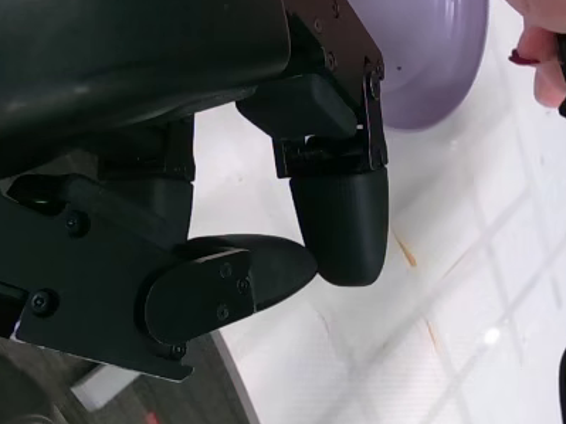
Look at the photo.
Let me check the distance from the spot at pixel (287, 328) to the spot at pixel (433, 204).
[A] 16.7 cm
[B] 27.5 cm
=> A
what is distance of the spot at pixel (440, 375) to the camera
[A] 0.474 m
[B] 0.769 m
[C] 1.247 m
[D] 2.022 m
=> A
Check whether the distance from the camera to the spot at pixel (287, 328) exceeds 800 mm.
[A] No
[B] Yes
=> A
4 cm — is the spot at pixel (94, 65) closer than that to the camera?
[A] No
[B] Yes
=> A
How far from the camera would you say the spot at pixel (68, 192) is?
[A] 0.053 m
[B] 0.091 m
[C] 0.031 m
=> B
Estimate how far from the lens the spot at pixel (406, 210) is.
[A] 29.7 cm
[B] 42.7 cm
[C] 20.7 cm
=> B
